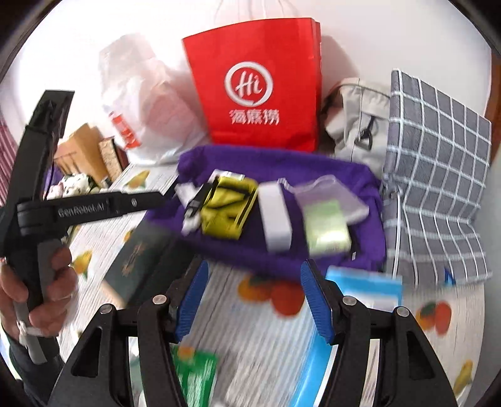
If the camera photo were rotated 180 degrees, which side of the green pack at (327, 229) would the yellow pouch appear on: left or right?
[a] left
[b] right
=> b
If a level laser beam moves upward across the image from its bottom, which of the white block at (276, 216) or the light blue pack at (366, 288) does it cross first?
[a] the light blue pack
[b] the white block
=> a
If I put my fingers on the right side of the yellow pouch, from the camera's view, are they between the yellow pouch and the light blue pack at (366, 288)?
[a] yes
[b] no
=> a
